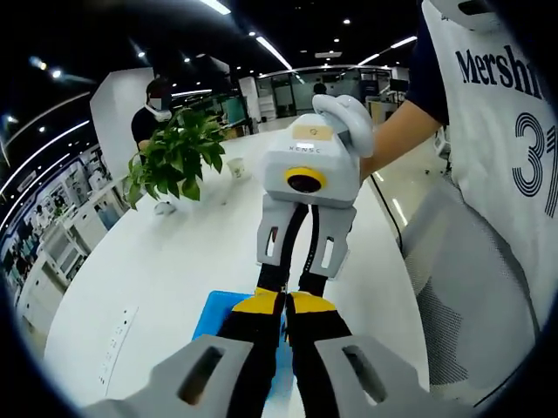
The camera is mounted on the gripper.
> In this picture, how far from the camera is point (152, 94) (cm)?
88.5 centimetres.
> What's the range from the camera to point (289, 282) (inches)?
12.5 inches.
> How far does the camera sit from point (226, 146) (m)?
1.388 metres.
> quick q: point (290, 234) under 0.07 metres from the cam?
No.
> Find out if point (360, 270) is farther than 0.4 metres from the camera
No.
